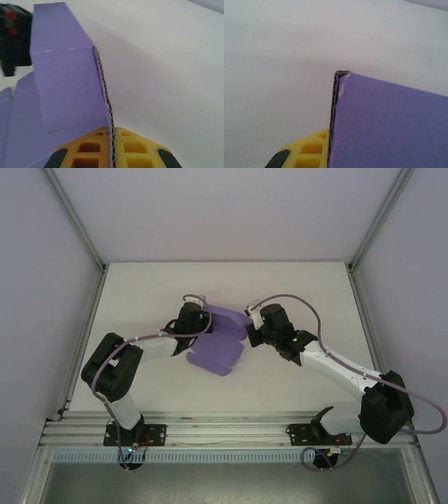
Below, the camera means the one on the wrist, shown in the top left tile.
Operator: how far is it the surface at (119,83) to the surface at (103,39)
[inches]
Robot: 5.0 in
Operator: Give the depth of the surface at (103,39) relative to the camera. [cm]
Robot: 33.9 cm
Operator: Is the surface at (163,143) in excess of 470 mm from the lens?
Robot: No
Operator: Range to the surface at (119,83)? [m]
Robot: 0.287 m
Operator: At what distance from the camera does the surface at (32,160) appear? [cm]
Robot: 22.0 cm
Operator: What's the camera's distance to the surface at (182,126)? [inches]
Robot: 9.9 in
